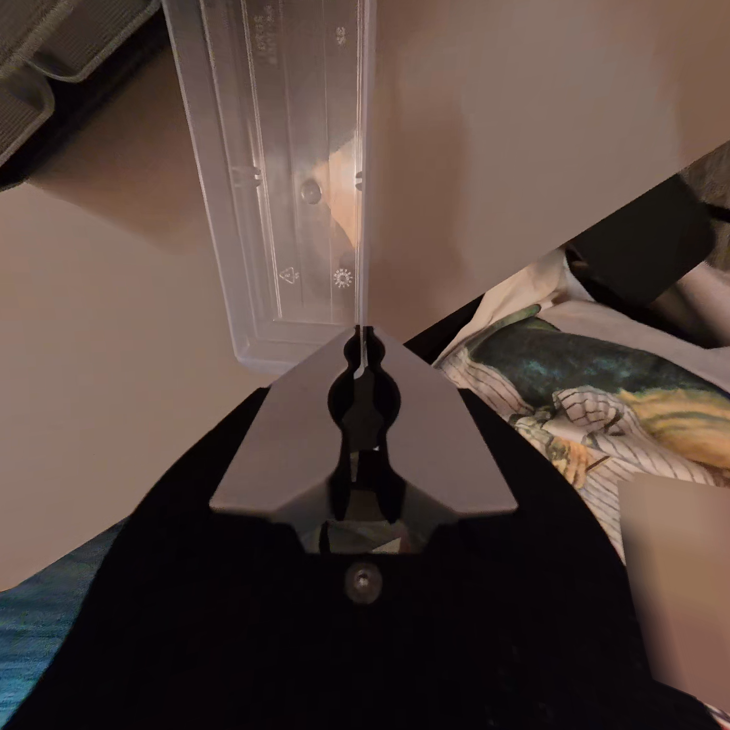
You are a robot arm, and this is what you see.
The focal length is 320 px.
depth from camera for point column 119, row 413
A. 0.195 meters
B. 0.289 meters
B
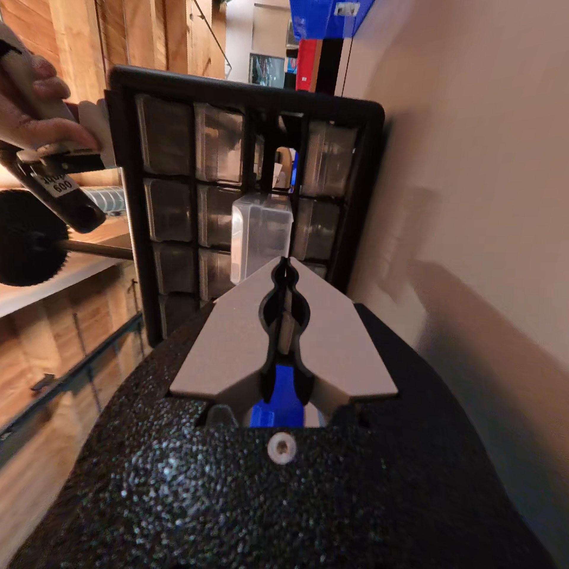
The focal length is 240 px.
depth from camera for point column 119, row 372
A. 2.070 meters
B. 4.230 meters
B
